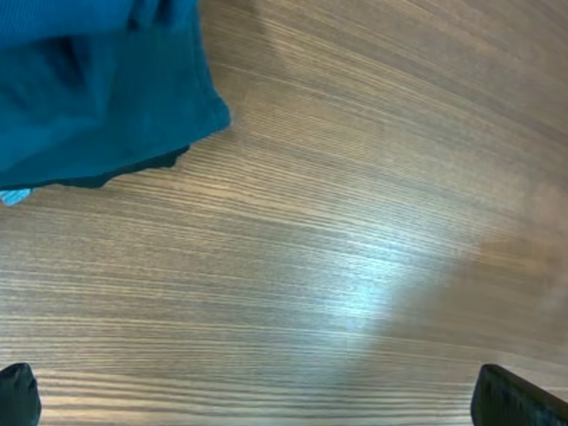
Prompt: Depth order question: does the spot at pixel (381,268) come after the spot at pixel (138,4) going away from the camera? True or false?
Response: True.

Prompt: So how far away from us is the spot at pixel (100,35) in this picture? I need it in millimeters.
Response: 181

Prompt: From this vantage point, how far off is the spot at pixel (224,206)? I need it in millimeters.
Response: 322

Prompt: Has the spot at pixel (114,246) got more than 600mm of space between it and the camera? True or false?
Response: False.

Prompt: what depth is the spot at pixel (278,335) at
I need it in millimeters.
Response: 340

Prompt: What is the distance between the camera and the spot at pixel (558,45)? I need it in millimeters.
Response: 520

